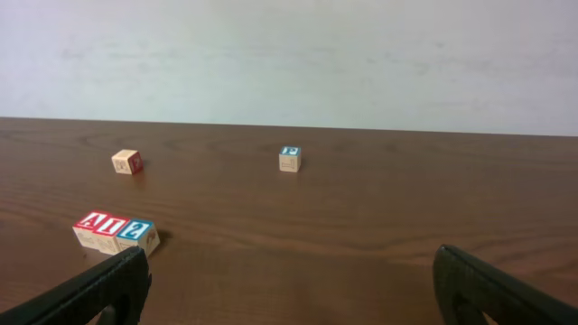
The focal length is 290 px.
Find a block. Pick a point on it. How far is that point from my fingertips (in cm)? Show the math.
Where the fingertips would meet: at (285, 269), depth ≈ 9.5 cm
Block: at (290, 154), depth ≈ 46.0 cm
Ahead = object depth - fingertip depth = 46.0 - 9.5 = 36.5 cm
Right of the fingertips ≈ 0.7 cm
Down from the fingertips ≈ -4.5 cm
Distance = √(ahead² + right² + down²) = √(36.5² + 0.7² + (-4.5)²) = 36.8 cm
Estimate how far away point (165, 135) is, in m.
0.611
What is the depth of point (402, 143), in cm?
54.8
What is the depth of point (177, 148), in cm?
55.9
